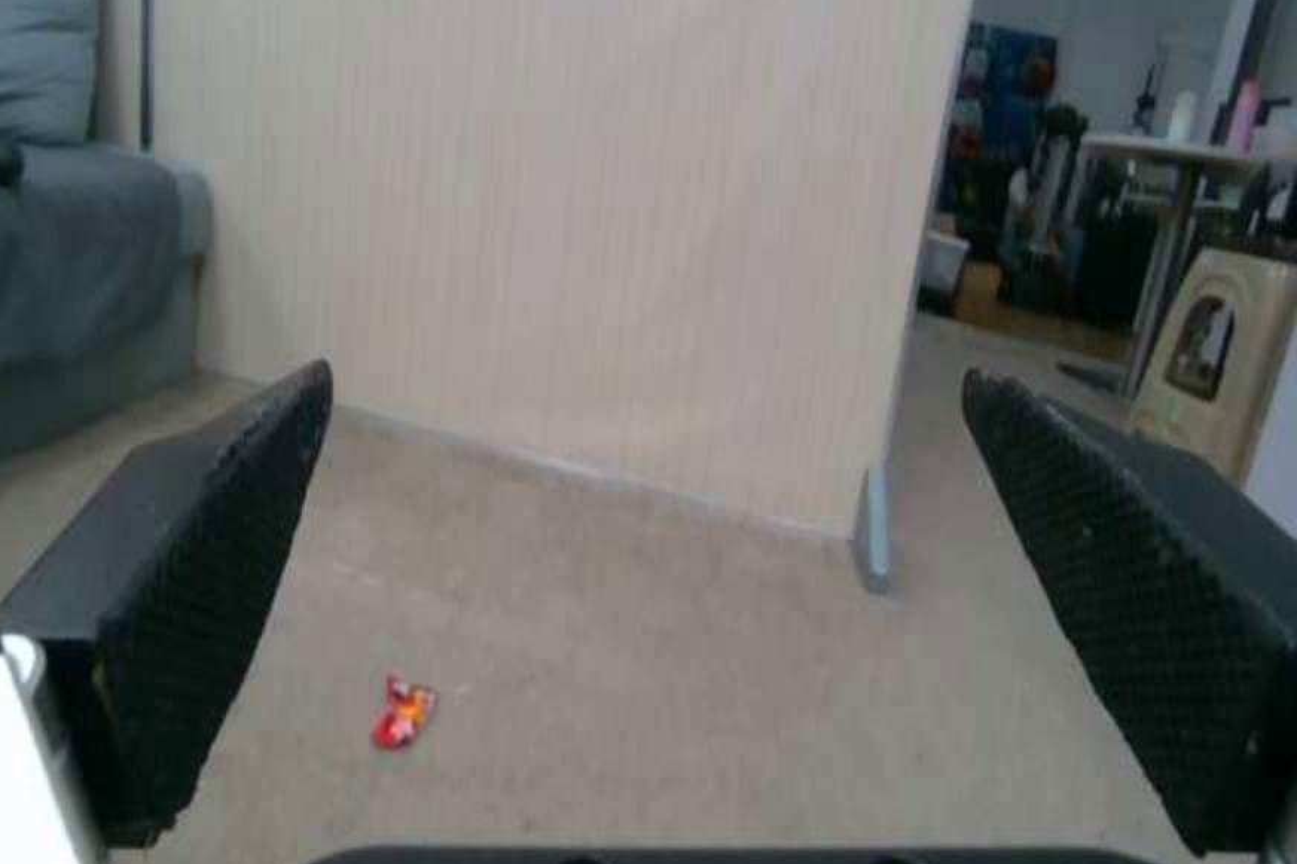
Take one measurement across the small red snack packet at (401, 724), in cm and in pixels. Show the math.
True span ~ 6.7 cm
Opposite edges: (396, 749), (412, 684)
Span in pixels = sqrt((412 - 396)**2 + (749 - 684)**2) = 67 px
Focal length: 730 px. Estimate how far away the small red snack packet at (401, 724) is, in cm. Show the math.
Depth = focal length * true span / span in pixels = 730 * 6.7 / 67 = 73.0 cm
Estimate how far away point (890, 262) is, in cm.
118.8
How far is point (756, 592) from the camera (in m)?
1.083
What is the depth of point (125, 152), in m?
1.318
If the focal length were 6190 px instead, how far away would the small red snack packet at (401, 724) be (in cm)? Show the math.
Depth = focal length * true span / span in pixels = 6190 * 6.7 / 67 = 619.0 cm
